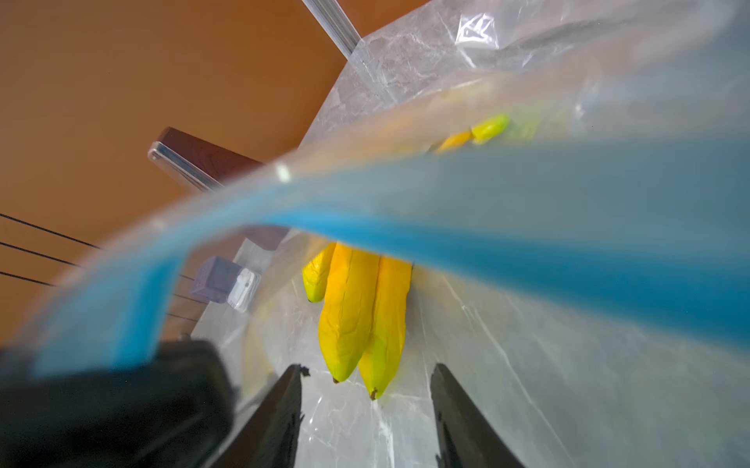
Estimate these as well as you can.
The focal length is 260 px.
| jaw tip to the banana at pixel (381, 358) distance (centimetres) | 7.9 |
